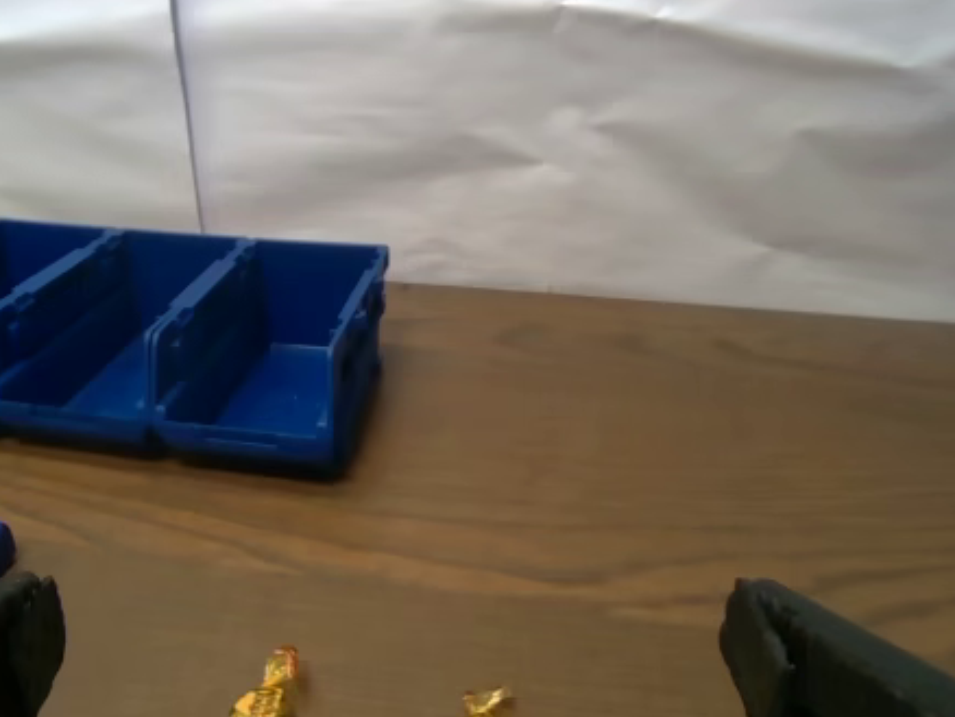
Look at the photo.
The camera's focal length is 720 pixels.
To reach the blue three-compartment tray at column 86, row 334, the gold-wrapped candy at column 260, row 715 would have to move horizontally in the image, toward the left.
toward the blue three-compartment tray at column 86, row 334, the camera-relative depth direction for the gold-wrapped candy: farther
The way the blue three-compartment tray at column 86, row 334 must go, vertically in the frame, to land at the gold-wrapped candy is down.
